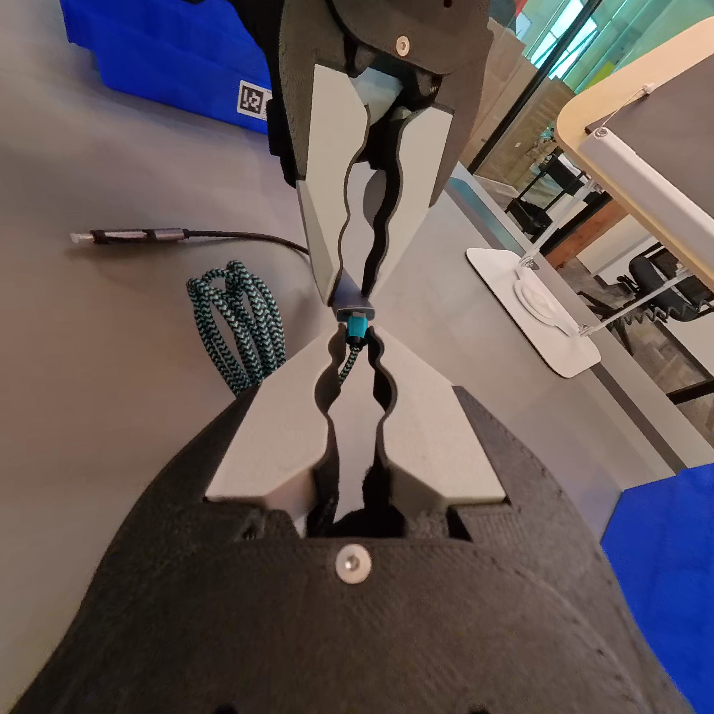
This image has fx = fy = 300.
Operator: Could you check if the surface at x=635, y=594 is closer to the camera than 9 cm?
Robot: no
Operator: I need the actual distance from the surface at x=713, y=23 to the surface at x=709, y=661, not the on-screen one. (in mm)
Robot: 602 mm
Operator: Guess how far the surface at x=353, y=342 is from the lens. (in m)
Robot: 0.144 m
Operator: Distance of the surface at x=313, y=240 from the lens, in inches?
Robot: 6.0 in
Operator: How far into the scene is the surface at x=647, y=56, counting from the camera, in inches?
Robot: 13.8 in
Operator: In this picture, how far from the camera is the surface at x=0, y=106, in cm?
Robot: 21.4 cm
